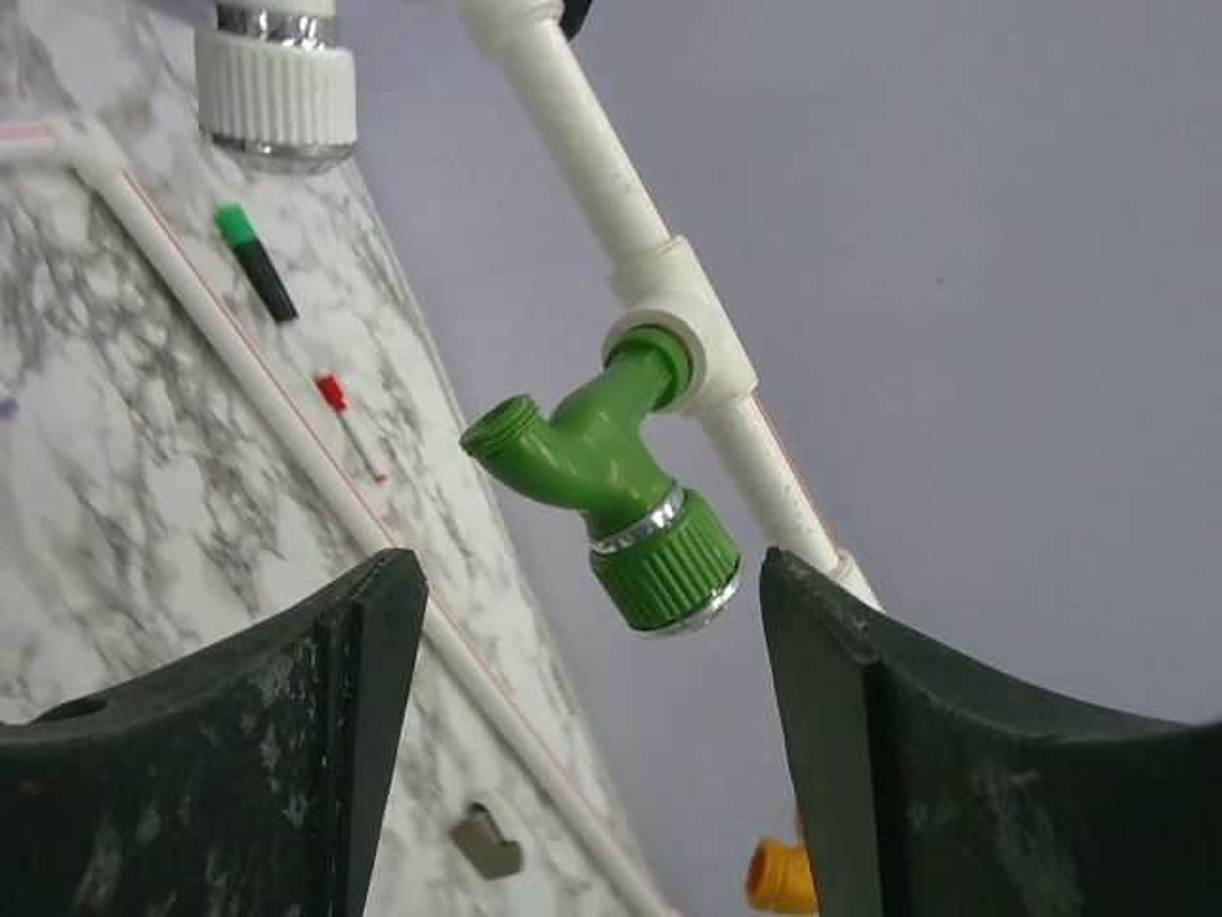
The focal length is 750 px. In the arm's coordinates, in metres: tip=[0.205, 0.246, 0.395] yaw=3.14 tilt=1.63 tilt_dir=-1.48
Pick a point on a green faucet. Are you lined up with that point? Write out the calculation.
Green faucet: pixel (663, 554)
Where the gripper would land if it went straight down: left of the picture
Gap right in the picture ≈ 0.040 m
Gap up in the picture ≈ 0.032 m
Picture right, in the arm's axes = (cos(yaw), sin(yaw)) = (cos(3.14), sin(3.14)) = (-1.000, 0.002)
Picture up, in the arm's axes = (-sin(yaw), cos(yaw)) = (-0.002, -1.000)
Move = gap right · picture right + gap up · picture up = 0.040 · (-1.000, 0.002) + 0.032 · (-0.002, -1.000) = (-0.040, -0.032) m
New position = tip + move = (0.205, 0.246) + (-0.040, -0.032) = (0.165, 0.214) m
Length of the move = √((-0.040)² + (-0.032)²) = 0.051 m
Lined up (within 0.02 m)? 0.051 ≥ 0.02, so no
